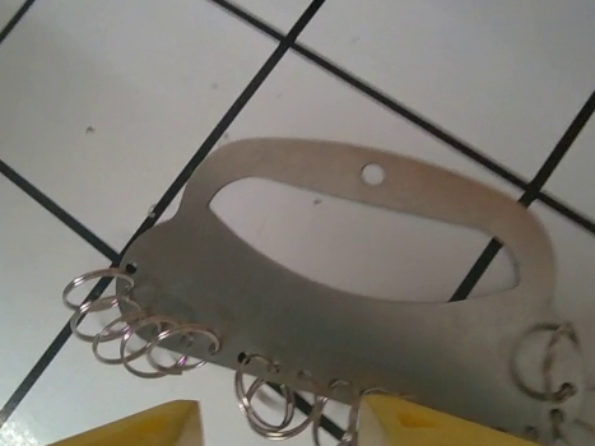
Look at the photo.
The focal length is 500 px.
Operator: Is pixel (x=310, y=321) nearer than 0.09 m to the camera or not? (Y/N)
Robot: N
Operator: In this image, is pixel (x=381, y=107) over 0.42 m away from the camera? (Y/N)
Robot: N
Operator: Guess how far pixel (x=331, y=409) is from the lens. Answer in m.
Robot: From where the picture was taken, pixel (x=331, y=409) is about 0.158 m away.
